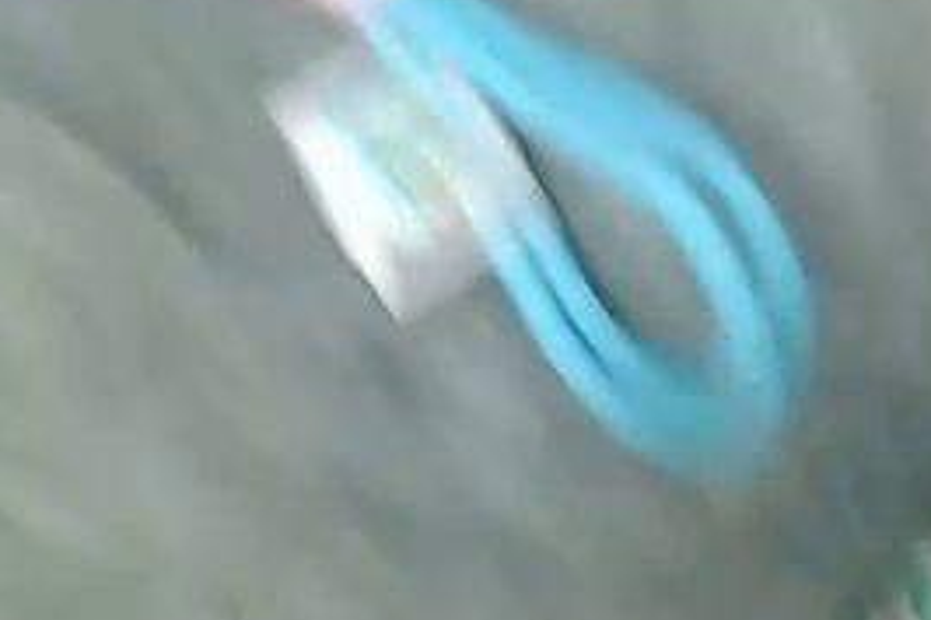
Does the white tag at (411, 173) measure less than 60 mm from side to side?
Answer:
Yes.
